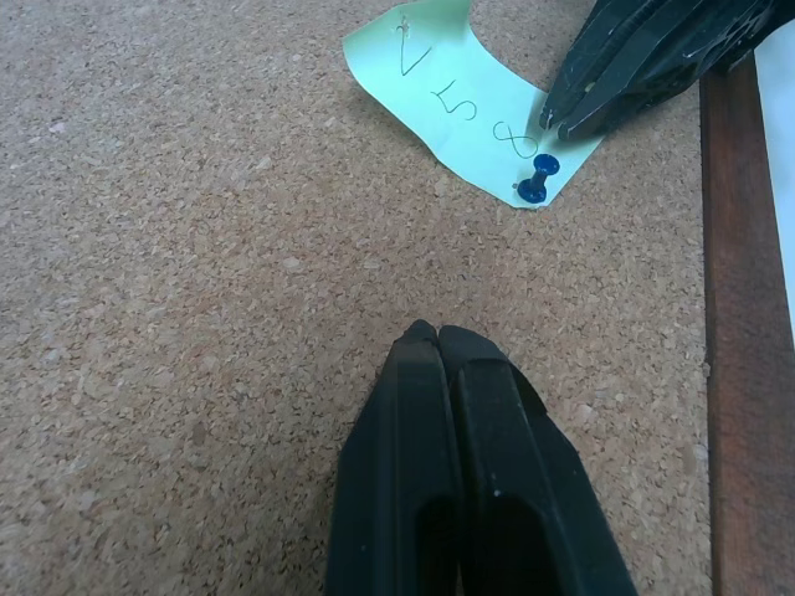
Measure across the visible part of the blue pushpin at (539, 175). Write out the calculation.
Physical span ≈ 1.3 cm
Endpoints: (527, 200), (550, 155)
Apparent span = √((550 - 527)² + (200 - 155)²) = 51 px
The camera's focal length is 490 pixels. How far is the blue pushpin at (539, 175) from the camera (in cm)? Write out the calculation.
Distance = focal length × physical span / apparent span = 490 × 1.3 / 51 = 12.5 cm
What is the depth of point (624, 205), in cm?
13.4
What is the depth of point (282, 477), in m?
0.090
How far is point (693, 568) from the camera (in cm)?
8.5
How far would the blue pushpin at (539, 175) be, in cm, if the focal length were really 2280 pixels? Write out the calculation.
Distance = focal length × physical span / apparent span = 2280 × 1.3 / 51 = 58.1 cm
